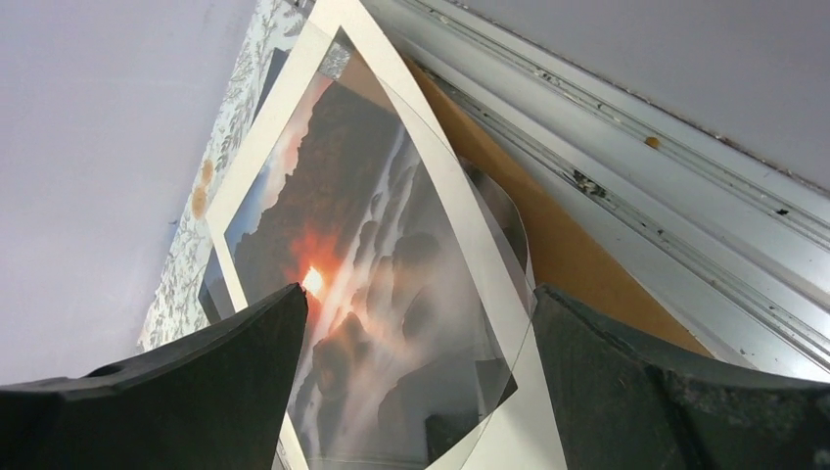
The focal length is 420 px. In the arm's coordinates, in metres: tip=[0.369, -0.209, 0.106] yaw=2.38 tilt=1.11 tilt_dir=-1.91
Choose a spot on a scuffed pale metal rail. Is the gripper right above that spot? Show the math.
Scuffed pale metal rail: pixel (636, 186)
Spot straight below the gripper: (535, 285)
Error right in the image ≈ 0.044 m
Error up in the image ≈ 0.051 m
Image right, in the arm's axes = (cos(yaw), sin(yaw)) = (cos(2.38), sin(2.38)) = (-0.724, 0.690)
Image up, in the arm's axes = (-sin(yaw), cos(yaw)) = (-0.690, -0.724)
Move = error right × image right + error up × image up = 0.044 × (-0.724, 0.690) + 0.051 × (-0.690, -0.724) = (-0.067, -0.007) m
New position = tip + move = (0.369, -0.209) + (-0.067, -0.007) = (0.302, -0.216) m
Length of the move = √((-0.067)² + (-0.007)²) = 0.067 m
Lined up (within 0.02 m)? 0.067 ≥ 0.02, so no
